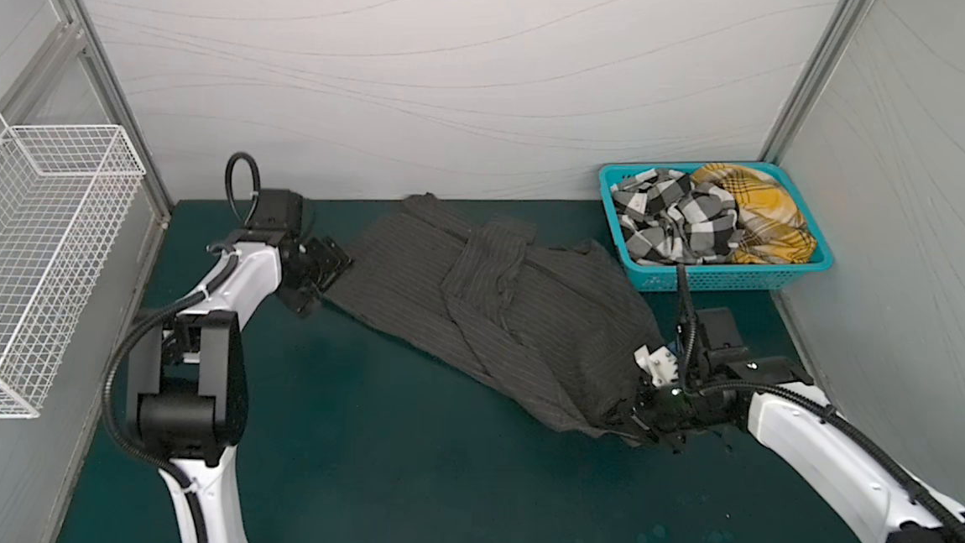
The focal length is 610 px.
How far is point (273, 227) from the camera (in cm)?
82.5
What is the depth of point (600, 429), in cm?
82.5
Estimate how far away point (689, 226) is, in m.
1.075
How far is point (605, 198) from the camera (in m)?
1.121
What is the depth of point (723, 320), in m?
0.704
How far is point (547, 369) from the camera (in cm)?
97.7
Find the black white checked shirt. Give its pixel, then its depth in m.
(667, 216), 1.119 m
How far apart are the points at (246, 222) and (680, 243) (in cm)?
73.6
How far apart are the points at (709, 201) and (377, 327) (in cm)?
61.4
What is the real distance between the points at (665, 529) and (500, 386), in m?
0.299
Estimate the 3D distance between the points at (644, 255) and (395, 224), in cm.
46.7
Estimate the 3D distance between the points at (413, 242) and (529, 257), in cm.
22.7
